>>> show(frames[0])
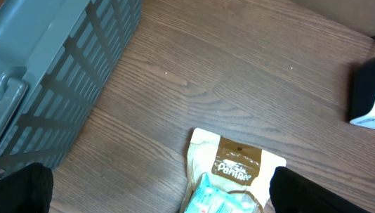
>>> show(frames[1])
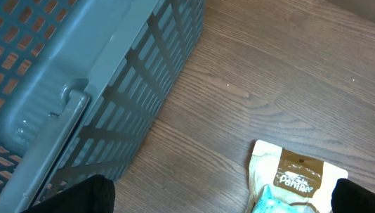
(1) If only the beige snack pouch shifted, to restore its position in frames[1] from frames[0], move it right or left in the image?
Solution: right
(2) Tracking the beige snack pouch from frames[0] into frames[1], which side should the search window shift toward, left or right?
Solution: right
